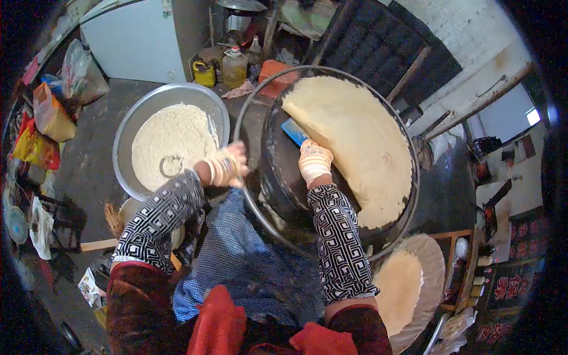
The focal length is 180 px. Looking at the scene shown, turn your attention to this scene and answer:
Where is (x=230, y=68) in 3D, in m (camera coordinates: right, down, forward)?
(-0.318, -0.715, 1.029)

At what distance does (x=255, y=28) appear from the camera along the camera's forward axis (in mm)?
937

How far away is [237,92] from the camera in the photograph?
1127 millimetres

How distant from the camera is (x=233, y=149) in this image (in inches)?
19.09

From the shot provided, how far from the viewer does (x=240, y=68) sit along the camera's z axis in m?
1.063

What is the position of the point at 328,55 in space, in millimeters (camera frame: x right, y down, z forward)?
(330, -797, 977)

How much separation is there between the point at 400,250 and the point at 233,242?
0.771 meters

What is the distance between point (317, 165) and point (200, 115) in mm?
651

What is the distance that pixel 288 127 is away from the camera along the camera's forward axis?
0.492 meters

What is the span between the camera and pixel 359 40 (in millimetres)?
844

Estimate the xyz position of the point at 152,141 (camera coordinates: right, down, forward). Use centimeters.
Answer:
(-59.8, -16.2, 70.1)

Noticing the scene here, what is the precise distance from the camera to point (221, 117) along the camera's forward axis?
67.8cm

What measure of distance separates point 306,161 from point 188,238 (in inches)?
25.74

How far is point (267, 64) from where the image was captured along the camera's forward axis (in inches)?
43.37

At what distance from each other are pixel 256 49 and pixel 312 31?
1.288 feet

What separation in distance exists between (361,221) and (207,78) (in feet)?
3.966

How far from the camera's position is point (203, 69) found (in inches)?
38.53

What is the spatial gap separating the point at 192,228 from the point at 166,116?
54.2 centimetres
